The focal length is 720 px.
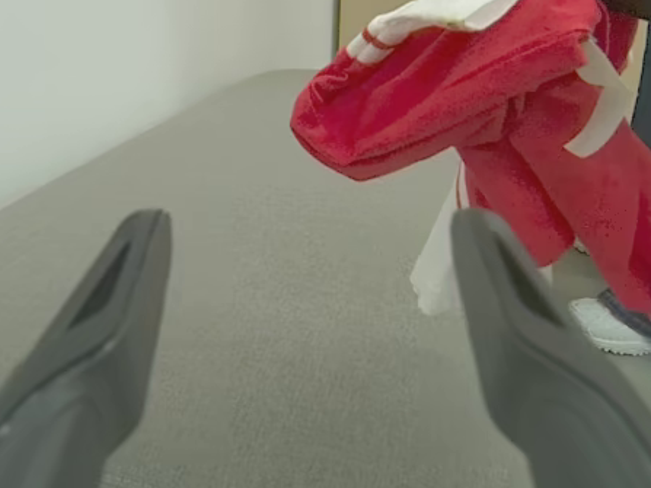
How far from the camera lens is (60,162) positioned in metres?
0.825

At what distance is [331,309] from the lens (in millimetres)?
575

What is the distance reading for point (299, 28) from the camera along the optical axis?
1.481 meters

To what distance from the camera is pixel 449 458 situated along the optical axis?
1.484 ft

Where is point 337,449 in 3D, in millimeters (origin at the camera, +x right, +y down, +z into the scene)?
(7, 120, 447)

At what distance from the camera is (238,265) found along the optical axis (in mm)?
623

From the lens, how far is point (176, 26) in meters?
1.006

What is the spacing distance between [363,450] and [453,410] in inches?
2.87

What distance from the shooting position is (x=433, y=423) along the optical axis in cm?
47.5

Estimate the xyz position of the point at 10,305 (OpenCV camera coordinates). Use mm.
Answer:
(-244, 47, 565)

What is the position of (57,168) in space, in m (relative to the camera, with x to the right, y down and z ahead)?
(-0.311, -0.087, 0.822)

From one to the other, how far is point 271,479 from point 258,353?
0.106 metres

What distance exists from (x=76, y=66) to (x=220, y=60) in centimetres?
38.8

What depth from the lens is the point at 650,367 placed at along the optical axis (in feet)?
3.456

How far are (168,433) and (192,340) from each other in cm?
8.7

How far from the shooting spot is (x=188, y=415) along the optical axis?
46.0cm
